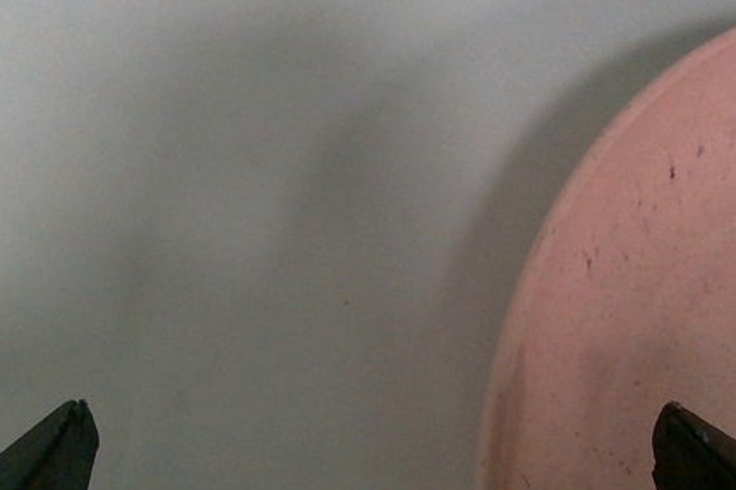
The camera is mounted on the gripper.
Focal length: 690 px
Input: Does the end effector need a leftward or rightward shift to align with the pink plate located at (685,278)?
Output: Right
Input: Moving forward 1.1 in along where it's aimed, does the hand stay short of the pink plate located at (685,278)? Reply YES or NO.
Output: YES
